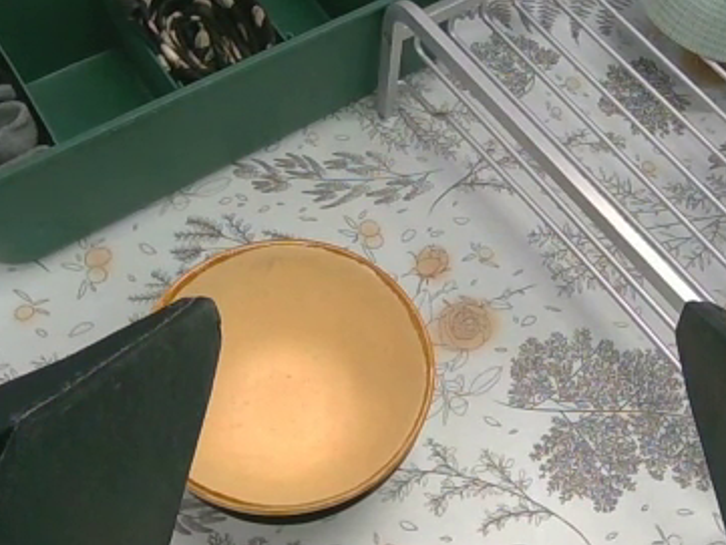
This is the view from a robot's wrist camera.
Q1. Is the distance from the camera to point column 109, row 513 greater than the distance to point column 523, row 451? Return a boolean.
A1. False

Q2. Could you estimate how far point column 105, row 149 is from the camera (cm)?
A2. About 35.6 cm

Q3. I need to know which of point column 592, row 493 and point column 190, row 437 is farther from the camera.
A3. Point column 592, row 493

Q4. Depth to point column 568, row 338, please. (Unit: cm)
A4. About 40.0 cm

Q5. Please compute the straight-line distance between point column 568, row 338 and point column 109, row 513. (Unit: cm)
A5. About 32.1 cm

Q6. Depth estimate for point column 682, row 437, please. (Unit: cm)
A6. About 37.7 cm

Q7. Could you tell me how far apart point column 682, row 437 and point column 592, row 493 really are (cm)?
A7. About 5.6 cm

